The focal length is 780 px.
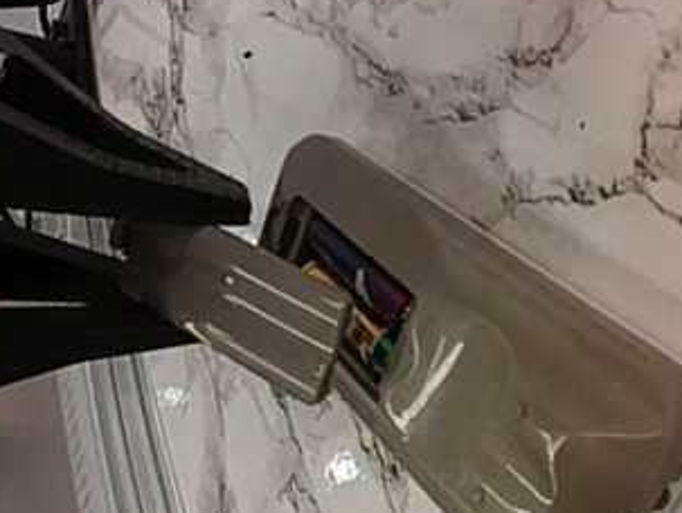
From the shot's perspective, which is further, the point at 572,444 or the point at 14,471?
the point at 14,471

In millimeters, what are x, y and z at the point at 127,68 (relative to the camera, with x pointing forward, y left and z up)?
(410, 120, 101)

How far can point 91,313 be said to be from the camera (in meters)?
0.153

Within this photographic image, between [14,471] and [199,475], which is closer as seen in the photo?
[199,475]

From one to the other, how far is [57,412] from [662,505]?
0.405m

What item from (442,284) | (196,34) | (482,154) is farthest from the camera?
(196,34)

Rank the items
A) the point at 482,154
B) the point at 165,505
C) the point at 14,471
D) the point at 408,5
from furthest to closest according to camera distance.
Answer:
the point at 14,471 > the point at 165,505 > the point at 408,5 > the point at 482,154

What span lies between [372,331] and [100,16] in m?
0.416

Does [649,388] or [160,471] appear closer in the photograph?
[649,388]

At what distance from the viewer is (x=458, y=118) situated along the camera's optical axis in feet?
0.573

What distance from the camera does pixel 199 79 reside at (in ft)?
1.028

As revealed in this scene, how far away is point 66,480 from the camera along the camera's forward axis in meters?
0.420

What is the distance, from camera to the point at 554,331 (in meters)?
0.122

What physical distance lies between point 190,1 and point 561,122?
9.48 inches

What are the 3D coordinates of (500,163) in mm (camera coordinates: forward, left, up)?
(161, -34, 20)

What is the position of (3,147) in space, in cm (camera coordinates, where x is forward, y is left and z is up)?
(12.7, 6.0, 1.8)

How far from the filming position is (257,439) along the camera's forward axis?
0.774 ft

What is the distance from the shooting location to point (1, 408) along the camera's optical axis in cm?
62.1

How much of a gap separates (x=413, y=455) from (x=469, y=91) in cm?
8.3

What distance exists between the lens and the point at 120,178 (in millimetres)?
142

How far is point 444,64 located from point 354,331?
0.223 ft

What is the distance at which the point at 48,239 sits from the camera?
0.181 metres

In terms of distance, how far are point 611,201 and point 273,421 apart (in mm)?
131
